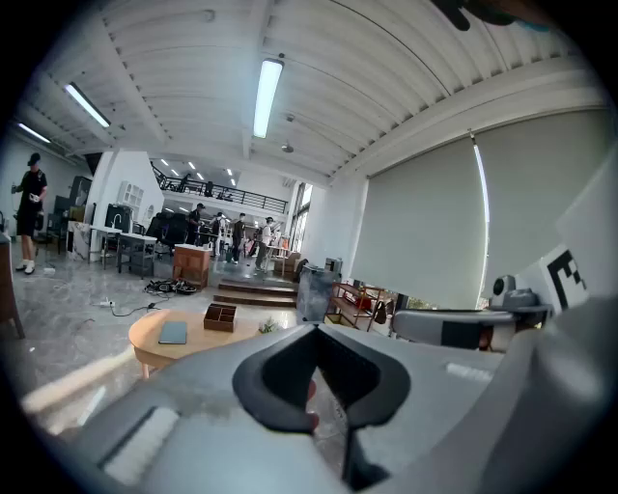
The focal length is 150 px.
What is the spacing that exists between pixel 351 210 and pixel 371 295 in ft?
4.642

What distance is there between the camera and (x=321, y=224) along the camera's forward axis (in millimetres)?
3278

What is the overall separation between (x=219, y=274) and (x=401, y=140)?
375.2 centimetres

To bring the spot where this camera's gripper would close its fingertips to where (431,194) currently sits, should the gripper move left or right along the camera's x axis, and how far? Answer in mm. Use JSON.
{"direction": "right", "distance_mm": 1307}

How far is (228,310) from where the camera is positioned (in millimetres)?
857

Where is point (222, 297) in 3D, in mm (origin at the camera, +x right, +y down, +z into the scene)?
(-1401, 748, 2008)

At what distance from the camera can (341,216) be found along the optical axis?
2.547m

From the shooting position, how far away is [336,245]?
8.364 ft

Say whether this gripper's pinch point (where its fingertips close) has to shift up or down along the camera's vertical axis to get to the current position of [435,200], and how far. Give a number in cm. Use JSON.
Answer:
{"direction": "up", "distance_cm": 58.8}

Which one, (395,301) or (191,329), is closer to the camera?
(191,329)

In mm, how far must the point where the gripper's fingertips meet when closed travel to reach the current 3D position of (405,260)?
1754

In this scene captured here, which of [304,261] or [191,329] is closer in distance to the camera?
[191,329]

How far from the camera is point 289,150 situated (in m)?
1.863

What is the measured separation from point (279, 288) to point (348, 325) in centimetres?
146.1

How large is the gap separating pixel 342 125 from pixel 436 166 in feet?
4.389

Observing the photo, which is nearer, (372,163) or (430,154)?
(430,154)

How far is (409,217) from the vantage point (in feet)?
4.979

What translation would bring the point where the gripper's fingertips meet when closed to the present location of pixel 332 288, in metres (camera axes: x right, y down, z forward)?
(0.291, 0.507, 1.975)

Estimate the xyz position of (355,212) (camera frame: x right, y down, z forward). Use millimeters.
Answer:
(691, -592, 2218)

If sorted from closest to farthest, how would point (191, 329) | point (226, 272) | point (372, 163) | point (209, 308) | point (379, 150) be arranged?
point (191, 329) → point (209, 308) → point (379, 150) → point (372, 163) → point (226, 272)

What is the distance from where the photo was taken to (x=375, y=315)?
4.814ft

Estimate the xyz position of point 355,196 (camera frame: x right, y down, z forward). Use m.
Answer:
(0.710, -0.877, 2.241)

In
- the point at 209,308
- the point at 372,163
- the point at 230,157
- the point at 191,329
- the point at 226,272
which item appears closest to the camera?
the point at 191,329

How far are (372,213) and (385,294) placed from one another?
1209 mm

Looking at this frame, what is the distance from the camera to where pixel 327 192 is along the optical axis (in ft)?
10.440

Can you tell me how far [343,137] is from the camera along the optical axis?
1851 millimetres

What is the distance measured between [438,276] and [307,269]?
168.2cm
